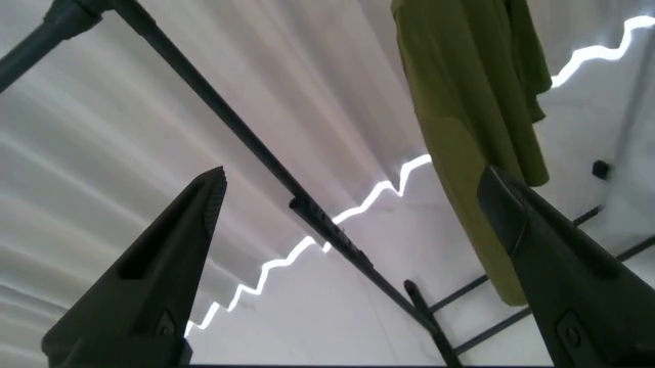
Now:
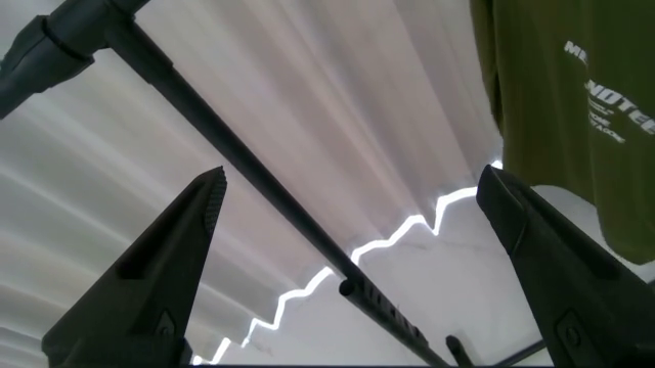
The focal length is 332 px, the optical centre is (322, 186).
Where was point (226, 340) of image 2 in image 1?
[215, 305]
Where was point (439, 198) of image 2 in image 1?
[403, 165]
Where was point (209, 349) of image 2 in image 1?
[199, 313]
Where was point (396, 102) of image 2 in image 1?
[357, 76]
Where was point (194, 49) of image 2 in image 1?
[174, 30]
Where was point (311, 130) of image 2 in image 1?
[283, 103]
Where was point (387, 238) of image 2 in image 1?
[360, 205]
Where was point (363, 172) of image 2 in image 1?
[333, 142]
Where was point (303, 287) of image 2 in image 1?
[285, 257]
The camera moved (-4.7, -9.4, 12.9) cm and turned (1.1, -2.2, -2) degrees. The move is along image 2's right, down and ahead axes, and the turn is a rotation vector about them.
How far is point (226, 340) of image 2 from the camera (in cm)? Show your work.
In image 1: (215, 305)
Lens distortion: small
Corrected for the turn = (215, 305) rotated by (-1.1, 2.2, 2) degrees = (224, 307)
Shift in y = 307 − 340 = -33 px
Pixels from centre = 307 − 186 = 121 px
Depth = (focal length × move down − pixels from centre × move ahead) / shift = (332 × (-9.4) − 121 × 12.9) / (-33) = (-3120.8 − 1560.9) / (-33) = -4681.7 / (-33) = 141.9 cm
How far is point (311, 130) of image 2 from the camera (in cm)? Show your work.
In image 1: (283, 103)
Lens distortion: small
Corrected for the turn = (283, 103) rotated by (-1.1, 2.2, 2) degrees = (299, 109)
Shift in y = 109 − 130 = -21 px
Pixels from centre = 109 − 186 = -77 px
Depth = (focal length × move down − pixels from centre × move ahead) / shift = (332 × (-9.4) − (-77) × 12.9) / (-21) = (-3120.8 − (-993.3)) / (-21) = -2127.5 / (-21) = 101.3 cm
